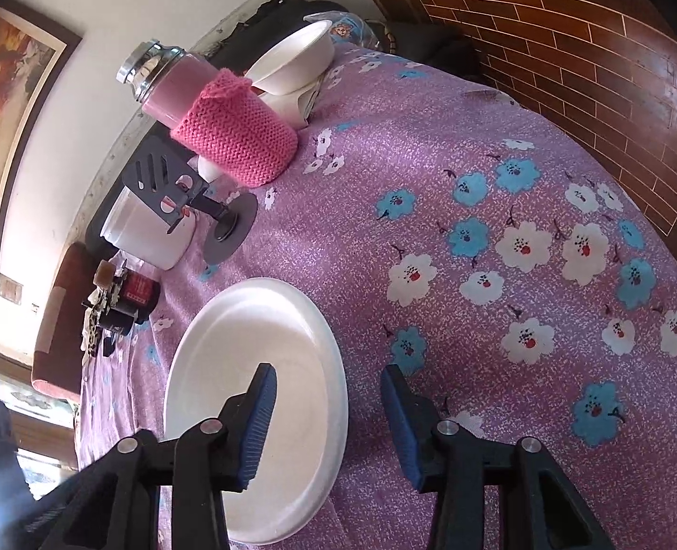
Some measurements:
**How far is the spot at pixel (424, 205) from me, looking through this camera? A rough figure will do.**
148 mm

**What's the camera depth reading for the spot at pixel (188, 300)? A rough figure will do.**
262 mm

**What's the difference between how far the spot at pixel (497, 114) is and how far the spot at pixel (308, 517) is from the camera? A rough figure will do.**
68 mm

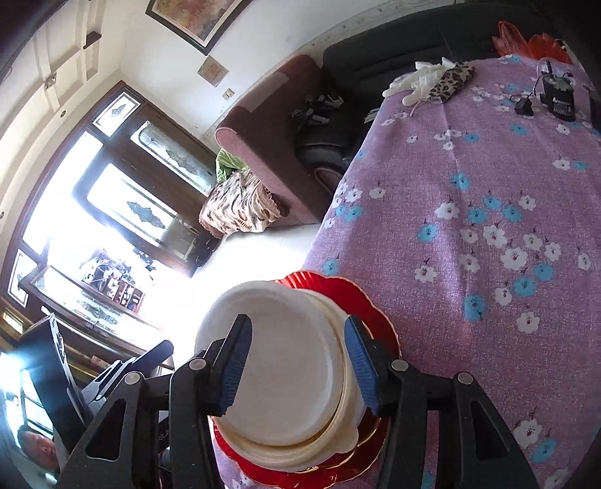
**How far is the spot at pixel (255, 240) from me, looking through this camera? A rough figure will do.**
2074 mm

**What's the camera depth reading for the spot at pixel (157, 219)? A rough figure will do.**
2502 mm

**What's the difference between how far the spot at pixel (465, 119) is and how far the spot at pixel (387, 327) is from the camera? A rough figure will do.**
82 mm

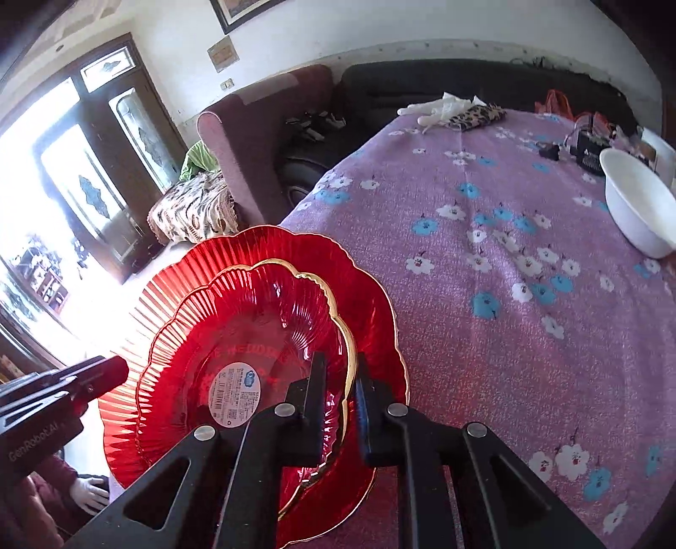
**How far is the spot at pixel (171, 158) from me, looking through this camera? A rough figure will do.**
2297 mm

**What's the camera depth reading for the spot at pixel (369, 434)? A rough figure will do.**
68 mm

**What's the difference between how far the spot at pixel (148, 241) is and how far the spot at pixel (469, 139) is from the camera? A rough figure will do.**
1896 mm

